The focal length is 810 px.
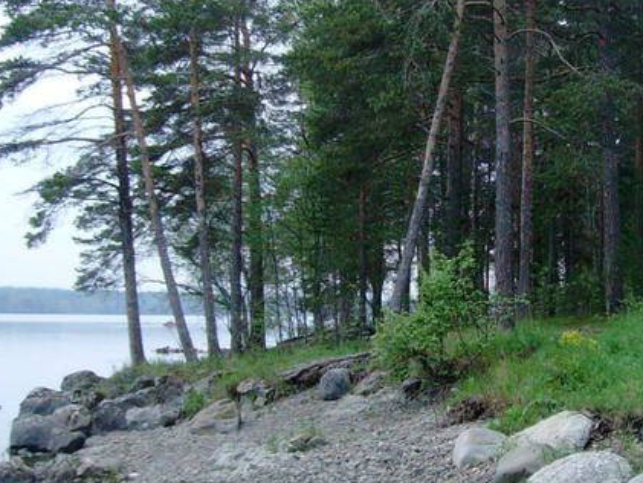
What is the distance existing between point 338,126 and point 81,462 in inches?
359

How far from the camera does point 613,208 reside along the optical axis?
17.4 meters

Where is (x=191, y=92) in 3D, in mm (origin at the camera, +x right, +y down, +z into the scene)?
(-3450, -4053, 22365)

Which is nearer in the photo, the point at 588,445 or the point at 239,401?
the point at 588,445

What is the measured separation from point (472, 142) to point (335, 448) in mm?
13578

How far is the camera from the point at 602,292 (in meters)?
21.4

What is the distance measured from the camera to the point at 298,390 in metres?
14.6

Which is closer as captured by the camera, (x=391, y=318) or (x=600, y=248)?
(x=391, y=318)

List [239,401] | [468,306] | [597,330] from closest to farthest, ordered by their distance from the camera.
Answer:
1. [468,306]
2. [597,330]
3. [239,401]

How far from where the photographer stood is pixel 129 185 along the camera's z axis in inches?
932

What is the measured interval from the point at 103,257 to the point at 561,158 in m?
14.5

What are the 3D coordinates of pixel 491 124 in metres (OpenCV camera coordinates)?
(4.82, -3.32, 22.45)

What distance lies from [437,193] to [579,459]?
1846 cm

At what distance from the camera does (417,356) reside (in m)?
11.1

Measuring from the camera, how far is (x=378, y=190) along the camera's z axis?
74.0ft

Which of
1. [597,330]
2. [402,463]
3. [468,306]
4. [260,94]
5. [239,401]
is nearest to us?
[402,463]

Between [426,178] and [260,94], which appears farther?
[260,94]

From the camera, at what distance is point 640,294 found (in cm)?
2203

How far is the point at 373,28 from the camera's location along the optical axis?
15986 mm

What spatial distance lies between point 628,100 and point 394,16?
482 centimetres

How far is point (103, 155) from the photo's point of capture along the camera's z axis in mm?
22973

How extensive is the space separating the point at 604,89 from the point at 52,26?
45.2 feet

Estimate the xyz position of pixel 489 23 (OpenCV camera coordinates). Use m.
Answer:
(3.67, -4.76, 17.17)
